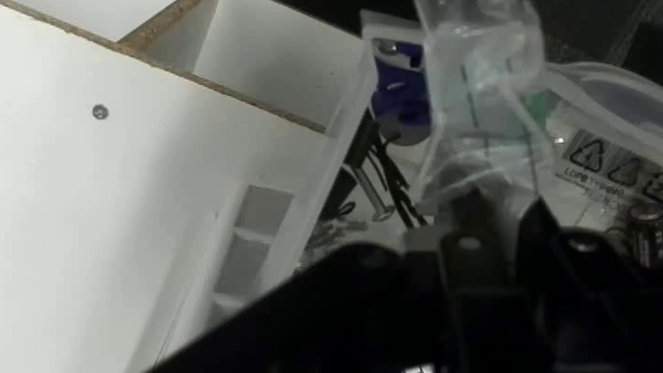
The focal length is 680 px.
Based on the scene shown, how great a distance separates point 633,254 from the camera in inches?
9.14

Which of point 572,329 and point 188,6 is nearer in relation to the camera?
point 572,329

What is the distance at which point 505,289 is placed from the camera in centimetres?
10.4

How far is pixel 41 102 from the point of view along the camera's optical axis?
0.341 metres

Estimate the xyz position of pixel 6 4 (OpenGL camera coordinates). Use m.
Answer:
(-0.153, 0.087, -0.325)

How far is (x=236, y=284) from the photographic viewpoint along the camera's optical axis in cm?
26.4

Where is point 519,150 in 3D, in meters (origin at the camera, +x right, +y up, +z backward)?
(0.045, 0.009, -0.160)

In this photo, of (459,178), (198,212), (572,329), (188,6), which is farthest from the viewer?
(188,6)

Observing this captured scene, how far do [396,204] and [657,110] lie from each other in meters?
0.087

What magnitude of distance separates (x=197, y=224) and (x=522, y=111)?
243 mm

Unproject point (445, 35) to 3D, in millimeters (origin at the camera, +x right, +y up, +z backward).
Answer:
(26, 34, -151)

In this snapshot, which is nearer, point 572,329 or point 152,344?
point 572,329

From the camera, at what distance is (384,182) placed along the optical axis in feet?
0.750

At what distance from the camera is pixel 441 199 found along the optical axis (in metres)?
0.151

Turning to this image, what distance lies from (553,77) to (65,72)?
247 millimetres

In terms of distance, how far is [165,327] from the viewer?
375 millimetres

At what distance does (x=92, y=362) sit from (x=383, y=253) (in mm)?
328

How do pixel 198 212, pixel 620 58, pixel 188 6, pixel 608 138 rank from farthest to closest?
1. pixel 620 58
2. pixel 188 6
3. pixel 198 212
4. pixel 608 138

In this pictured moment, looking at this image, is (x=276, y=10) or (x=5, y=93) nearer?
(x=5, y=93)

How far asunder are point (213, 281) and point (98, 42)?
0.142 meters

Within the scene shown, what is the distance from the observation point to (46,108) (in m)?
0.342

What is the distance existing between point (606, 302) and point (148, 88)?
275mm

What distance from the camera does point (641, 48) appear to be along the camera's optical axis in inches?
43.13
